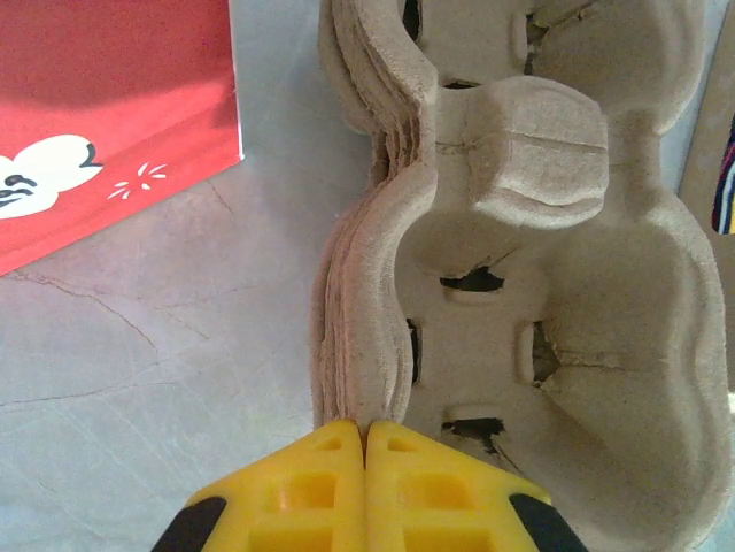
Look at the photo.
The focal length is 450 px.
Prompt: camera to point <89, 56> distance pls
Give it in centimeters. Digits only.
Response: 7.3

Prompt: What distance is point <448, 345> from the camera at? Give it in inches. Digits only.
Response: 5.7

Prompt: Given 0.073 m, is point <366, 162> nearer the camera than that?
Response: nope

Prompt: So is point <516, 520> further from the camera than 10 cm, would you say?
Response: nope

